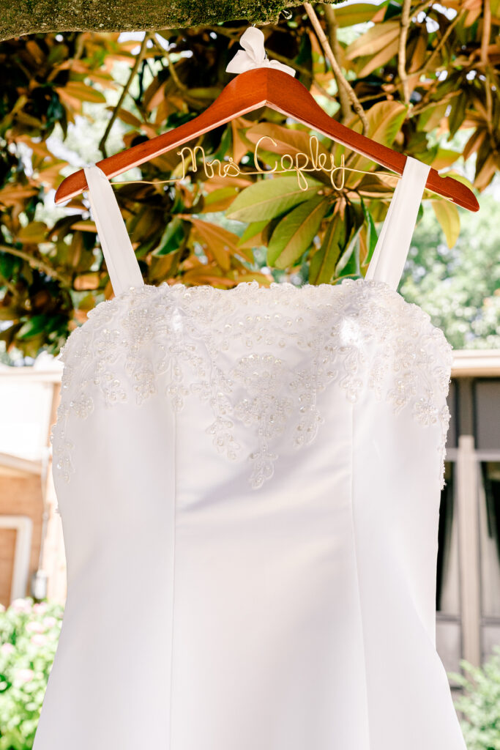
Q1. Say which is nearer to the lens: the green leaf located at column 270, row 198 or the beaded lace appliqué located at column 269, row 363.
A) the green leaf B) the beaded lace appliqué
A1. B)

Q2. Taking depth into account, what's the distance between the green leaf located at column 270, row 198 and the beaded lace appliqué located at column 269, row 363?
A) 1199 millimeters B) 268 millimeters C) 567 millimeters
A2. B)

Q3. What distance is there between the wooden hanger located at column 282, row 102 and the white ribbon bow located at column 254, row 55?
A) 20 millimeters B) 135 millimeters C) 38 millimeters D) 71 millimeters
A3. D)

